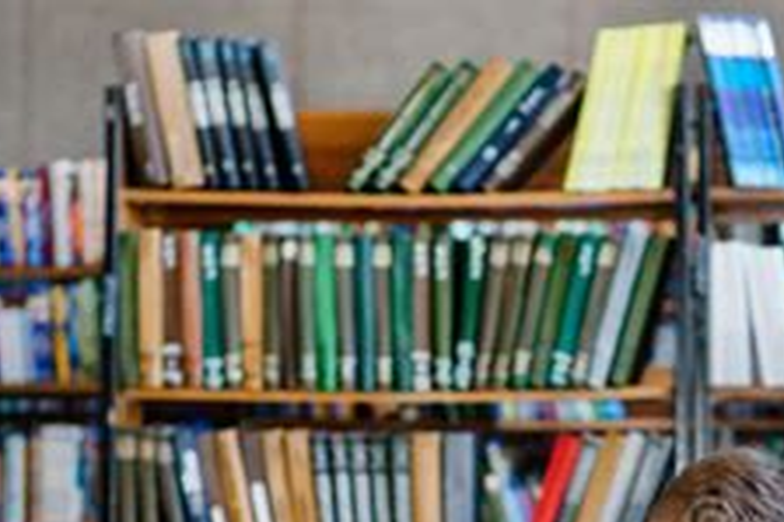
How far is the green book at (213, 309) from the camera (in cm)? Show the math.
Edge pixels: (211, 230), (213, 388)
Actual span ≈ 32.6 cm
Span in the image = √((213 - 211)² + (388 - 230)²) = 158 px
Focal length ≈ 2850 px
Distance = focal length × actual span / span in the image = 2850 × 32.6 / 158 = 588.0 cm
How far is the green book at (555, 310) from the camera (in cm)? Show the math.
Edge pixels: (569, 234), (537, 388)
Actual span ≈ 32.2 cm
Span in the image = √((569 - 537)² + (388 - 234)²) = 157 px
Distance = focal length × actual span / span in the image = 2850 × 32.2 / 157 = 584.5 cm
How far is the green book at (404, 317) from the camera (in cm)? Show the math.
Edge pixels: (402, 225), (403, 390)
Actual span ≈ 33.8 cm
Span in the image = √((403 - 402)² + (390 - 225)²) = 165 px
Distance = focal length × actual span / span in the image = 2850 × 33.8 / 165 = 583.8 cm
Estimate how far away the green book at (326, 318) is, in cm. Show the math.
Edge pixels: (325, 226), (328, 390)
Actual span ≈ 33.7 cm
Span in the image = √((328 - 325)² + (390 - 226)²) = 164 px
Distance = focal length × actual span / span in the image = 2850 × 33.7 / 164 = 585.6 cm
